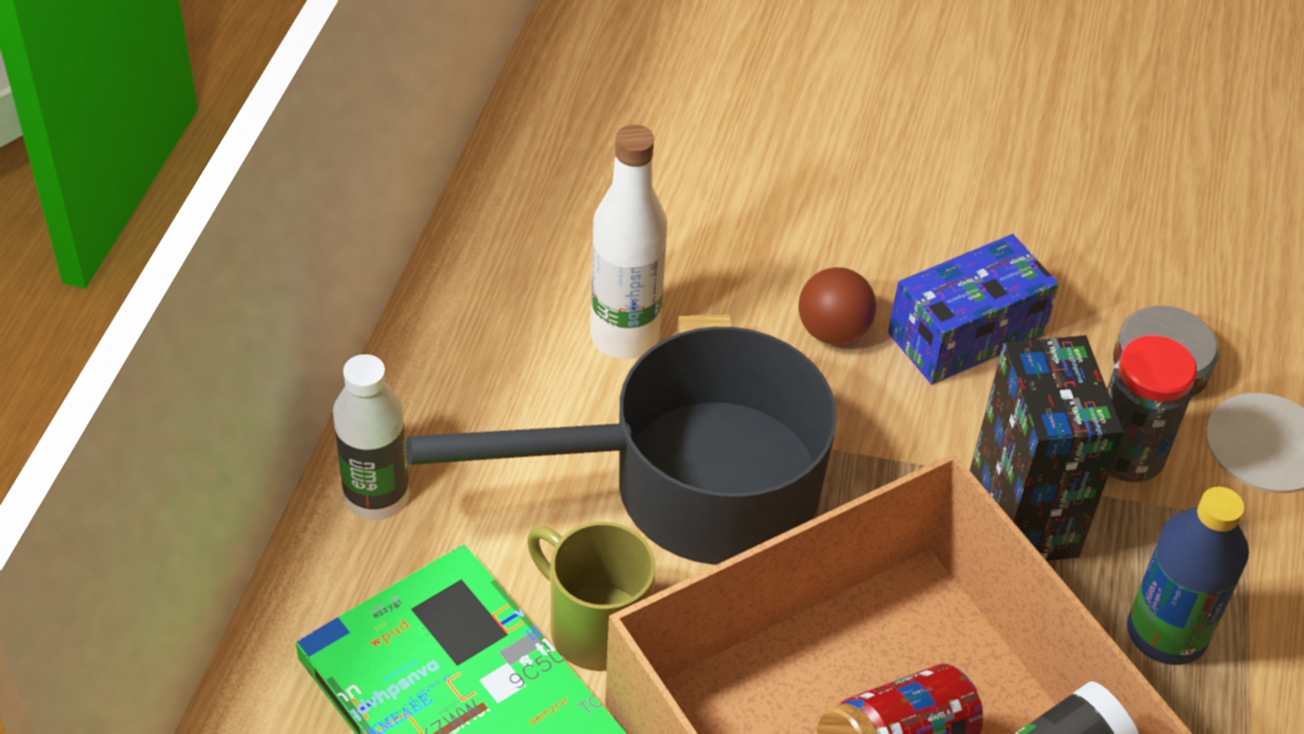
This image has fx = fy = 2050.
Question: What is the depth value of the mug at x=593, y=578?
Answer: About 5.2 feet from the camera.

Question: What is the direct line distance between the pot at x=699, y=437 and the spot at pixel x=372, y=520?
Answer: Around 0.9 feet.

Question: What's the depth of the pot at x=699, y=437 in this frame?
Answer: 5.5 feet, roughly.

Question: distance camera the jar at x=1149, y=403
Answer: The depth is 5.3 feet.

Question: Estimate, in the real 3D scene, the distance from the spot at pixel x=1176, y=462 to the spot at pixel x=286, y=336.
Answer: Estimated: 2.4 feet.

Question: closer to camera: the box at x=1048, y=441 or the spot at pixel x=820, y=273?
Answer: The box at x=1048, y=441, it seems.

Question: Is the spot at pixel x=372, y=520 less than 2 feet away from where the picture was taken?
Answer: No.

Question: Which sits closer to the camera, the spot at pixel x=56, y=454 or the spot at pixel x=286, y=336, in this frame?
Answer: It looks like the spot at pixel x=56, y=454 is nearer.

